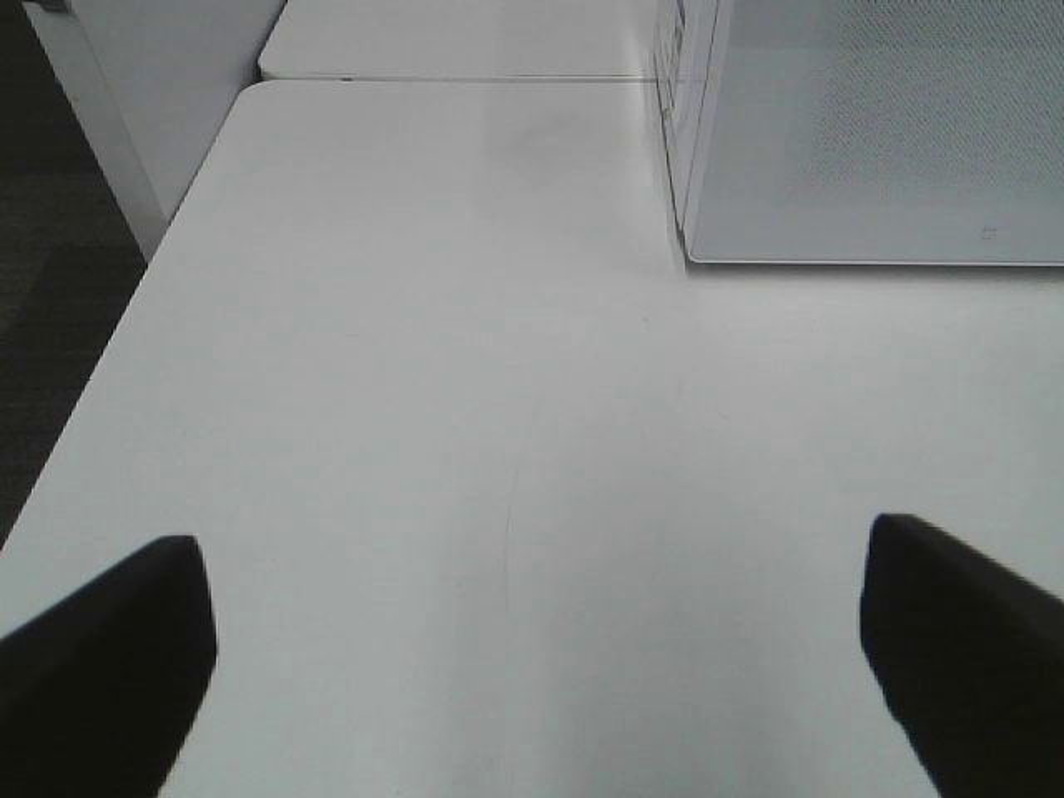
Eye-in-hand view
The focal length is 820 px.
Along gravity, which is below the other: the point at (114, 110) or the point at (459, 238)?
point at (459, 238)

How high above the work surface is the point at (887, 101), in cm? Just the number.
12.1

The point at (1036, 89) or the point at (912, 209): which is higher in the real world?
point at (1036, 89)

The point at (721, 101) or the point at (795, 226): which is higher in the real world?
point at (721, 101)

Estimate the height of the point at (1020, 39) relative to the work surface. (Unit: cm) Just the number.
15.5

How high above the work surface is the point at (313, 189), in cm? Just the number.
0.0

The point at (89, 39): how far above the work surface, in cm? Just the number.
12.8

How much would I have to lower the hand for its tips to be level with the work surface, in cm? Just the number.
24.7

